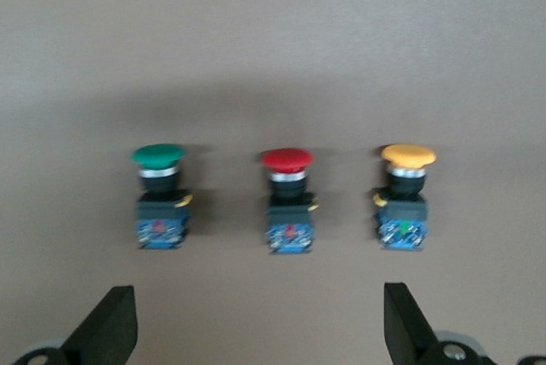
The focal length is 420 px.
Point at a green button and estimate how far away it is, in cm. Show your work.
Position in the image: (158, 157)
Edges: (133, 156), (182, 156)
Size in pixels = 182 − 133 = 49 px
Physical size ≈ 3.6 cm
Depth = focal length × physical size ÷ size in pixels = 420 × 3.6 ÷ 49 = 30.9 cm
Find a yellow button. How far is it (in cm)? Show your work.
Position in the image: (405, 157)
Edges: (383, 157), (435, 157)
Size in pixels = 435 − 383 = 52 px
Physical size ≈ 3.9 cm
Depth = focal length × physical size ÷ size in pixels = 420 × 3.9 ÷ 52 = 31.5 cm
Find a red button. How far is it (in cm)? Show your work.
Position in the image: (283, 160)
Edges: (262, 161), (312, 161)
Size in pixels = 312 − 262 = 50 px
Physical size ≈ 3.8 cm
Depth = focal length × physical size ÷ size in pixels = 420 × 3.8 ÷ 50 = 31.9 cm
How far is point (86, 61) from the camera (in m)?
0.332
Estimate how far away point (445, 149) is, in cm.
34.2
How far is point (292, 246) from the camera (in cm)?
33.1
